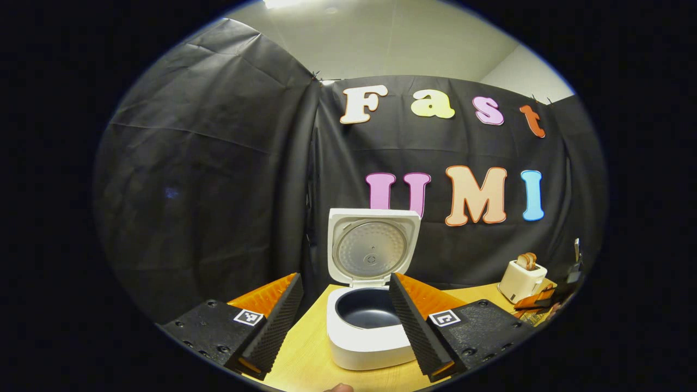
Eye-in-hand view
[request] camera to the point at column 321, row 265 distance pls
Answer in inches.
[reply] About 33.8 in from the camera.
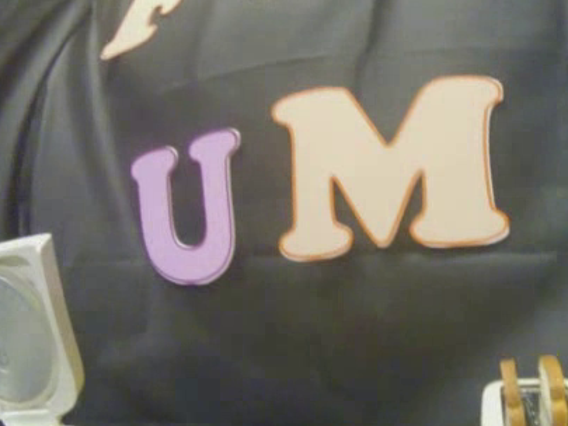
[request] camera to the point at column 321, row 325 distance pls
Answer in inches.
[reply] About 29.9 in from the camera.
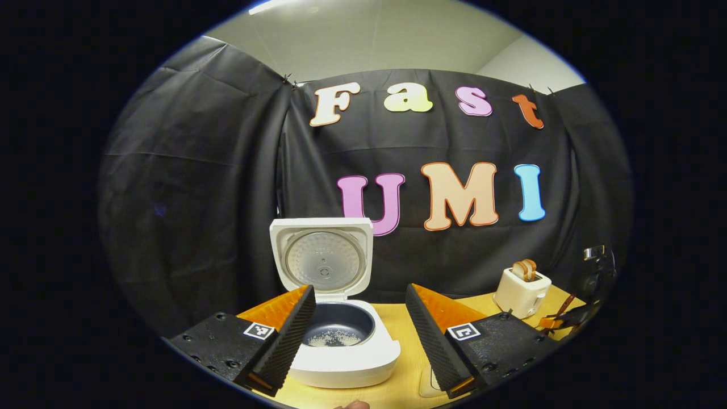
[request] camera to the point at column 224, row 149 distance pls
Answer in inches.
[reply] About 19.2 in from the camera.
